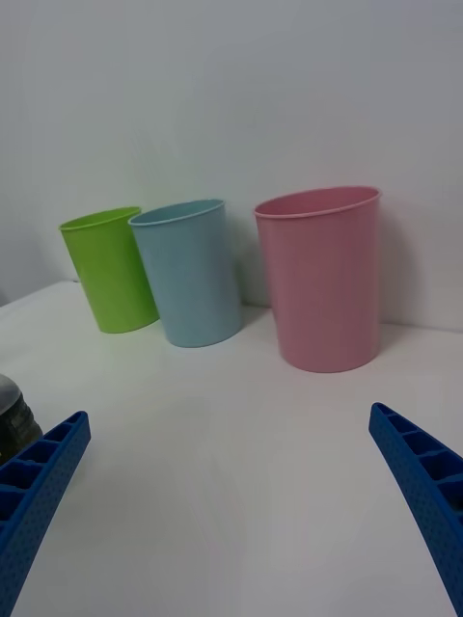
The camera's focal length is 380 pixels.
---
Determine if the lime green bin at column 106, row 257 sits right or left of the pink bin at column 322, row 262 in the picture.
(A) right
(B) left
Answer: (B)
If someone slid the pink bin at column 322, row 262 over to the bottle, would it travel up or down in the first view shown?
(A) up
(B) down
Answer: (B)
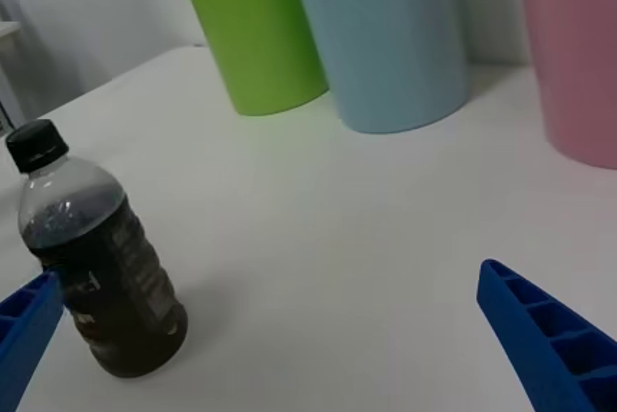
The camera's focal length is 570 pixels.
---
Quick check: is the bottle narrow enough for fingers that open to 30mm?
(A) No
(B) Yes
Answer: (A)
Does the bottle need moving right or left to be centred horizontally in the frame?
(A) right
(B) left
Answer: (A)
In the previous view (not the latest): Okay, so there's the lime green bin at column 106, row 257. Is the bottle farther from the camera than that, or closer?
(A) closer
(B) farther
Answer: (A)
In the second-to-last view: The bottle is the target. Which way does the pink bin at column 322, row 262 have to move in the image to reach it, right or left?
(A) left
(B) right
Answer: (A)
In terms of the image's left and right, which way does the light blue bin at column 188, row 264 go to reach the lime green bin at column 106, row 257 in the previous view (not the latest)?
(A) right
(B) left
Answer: (B)
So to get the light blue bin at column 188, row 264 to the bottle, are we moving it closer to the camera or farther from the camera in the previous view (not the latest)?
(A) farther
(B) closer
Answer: (B)
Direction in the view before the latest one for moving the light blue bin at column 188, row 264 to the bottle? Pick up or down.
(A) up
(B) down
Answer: (B)
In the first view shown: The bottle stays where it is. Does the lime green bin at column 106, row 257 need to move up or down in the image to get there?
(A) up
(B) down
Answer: (B)
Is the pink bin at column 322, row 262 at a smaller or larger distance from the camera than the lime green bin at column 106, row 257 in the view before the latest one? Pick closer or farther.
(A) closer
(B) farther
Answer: (A)
